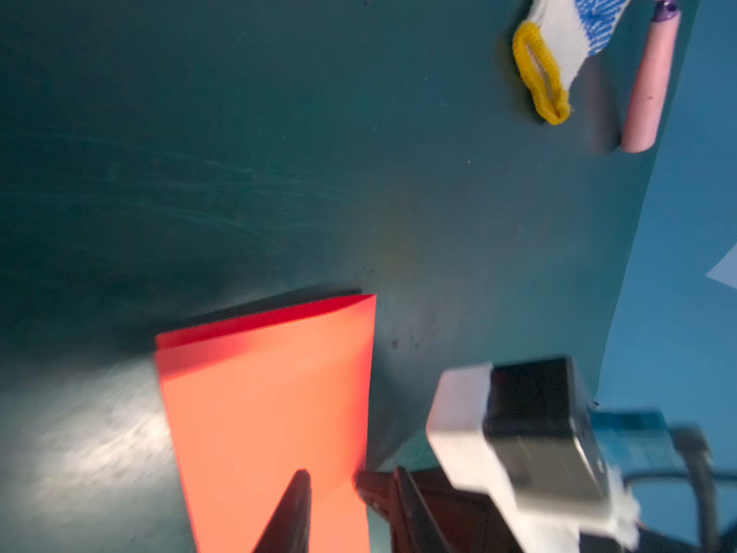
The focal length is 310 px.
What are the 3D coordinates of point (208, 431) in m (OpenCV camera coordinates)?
(-0.066, 0.059, 0.120)

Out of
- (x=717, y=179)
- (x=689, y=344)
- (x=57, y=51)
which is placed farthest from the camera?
(x=689, y=344)

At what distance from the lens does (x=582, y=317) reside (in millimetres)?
405

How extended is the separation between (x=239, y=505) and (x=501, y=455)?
0.120 meters

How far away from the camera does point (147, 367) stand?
0.103 m

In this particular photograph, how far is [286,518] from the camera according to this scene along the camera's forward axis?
6.8 centimetres

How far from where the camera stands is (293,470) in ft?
0.501

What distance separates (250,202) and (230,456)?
102 millimetres

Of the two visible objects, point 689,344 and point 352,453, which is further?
point 689,344

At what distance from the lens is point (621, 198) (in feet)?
1.251

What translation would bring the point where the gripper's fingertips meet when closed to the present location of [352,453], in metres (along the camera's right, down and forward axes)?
(-0.004, 0.043, 0.088)

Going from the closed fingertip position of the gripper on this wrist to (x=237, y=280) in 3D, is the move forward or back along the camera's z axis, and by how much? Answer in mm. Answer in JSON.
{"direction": "forward", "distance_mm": 26}

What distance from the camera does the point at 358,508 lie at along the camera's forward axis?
196 mm

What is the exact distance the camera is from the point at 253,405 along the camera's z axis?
13.0 cm

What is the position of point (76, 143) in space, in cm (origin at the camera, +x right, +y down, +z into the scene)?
(-8.0, -3.4, 8.1)

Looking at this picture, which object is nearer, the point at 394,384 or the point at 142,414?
the point at 142,414

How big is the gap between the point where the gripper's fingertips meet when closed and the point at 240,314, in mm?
68

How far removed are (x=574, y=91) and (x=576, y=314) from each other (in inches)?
9.47

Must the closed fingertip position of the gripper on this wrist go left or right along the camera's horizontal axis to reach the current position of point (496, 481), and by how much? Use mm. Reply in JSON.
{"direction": "right", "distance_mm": 46}

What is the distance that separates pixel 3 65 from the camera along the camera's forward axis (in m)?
0.071

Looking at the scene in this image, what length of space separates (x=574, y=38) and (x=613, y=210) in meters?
0.237

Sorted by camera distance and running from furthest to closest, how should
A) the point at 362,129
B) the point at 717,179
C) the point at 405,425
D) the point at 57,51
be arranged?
the point at 717,179 > the point at 405,425 > the point at 362,129 > the point at 57,51

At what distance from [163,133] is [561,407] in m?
0.140

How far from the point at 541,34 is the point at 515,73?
0.019m

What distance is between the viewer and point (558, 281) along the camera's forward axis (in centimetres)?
32.1

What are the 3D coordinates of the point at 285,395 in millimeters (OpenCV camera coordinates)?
(-39, 52, 140)

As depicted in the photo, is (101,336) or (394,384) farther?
(394,384)
